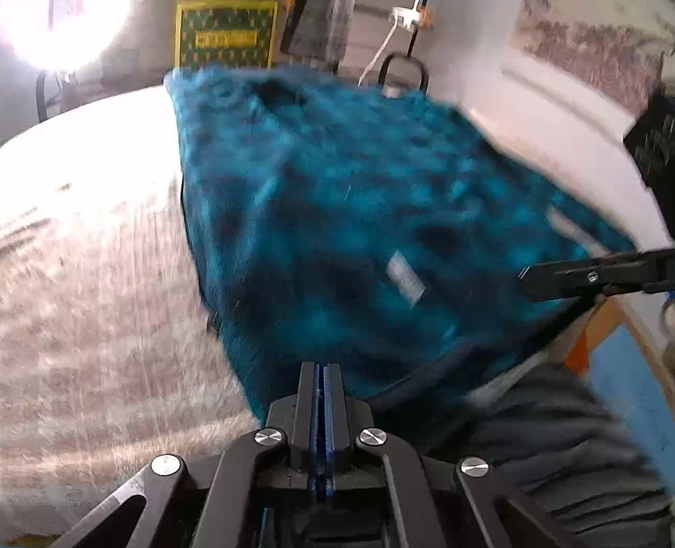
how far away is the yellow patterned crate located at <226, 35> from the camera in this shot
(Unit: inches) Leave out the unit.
32.6
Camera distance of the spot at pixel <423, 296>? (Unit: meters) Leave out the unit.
0.195
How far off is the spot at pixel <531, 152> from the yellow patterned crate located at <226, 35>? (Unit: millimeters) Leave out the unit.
990
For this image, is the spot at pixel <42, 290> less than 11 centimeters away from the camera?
no
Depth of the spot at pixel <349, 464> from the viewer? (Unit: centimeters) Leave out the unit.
7.1
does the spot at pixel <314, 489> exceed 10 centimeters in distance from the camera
no
